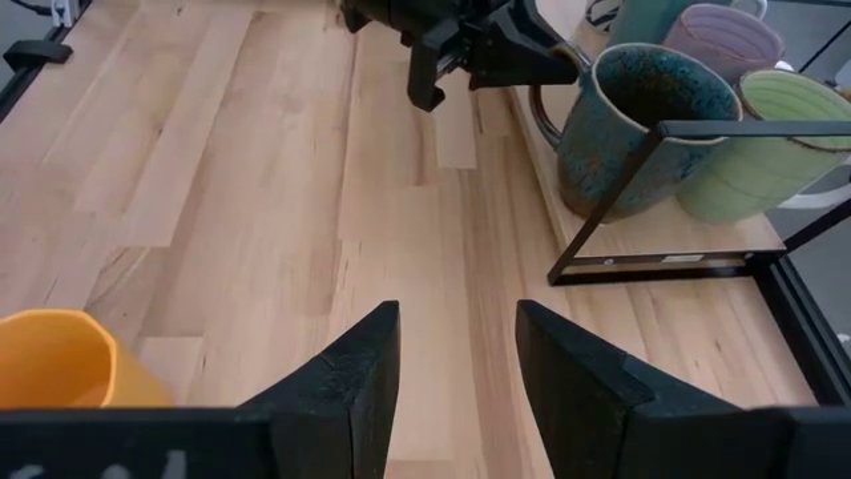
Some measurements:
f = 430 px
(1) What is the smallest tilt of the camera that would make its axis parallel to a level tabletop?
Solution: 56 degrees
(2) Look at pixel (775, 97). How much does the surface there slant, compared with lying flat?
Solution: 40 degrees
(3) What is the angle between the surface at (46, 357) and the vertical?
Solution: 6 degrees
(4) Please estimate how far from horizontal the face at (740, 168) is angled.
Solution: 76 degrees
